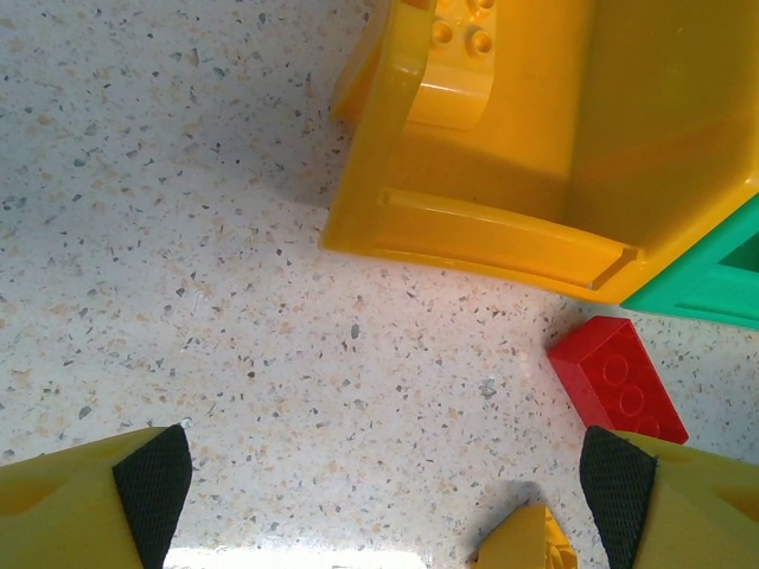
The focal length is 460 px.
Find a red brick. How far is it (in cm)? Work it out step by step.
Location: (617, 379)
Opposite edges: (577, 412), (656, 370)
Span in pixels = sqrt((656 - 577)**2 + (412 - 370)**2) = 89 px
Actual span ~ 3.7 cm
Depth = focal length * actual span / span in pixels = 460 * 3.7 / 89 = 19.1 cm
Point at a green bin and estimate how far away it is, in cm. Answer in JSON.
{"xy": [712, 286], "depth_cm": 17.5}
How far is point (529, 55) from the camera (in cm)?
19.8
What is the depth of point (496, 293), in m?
0.20
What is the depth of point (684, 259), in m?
0.16
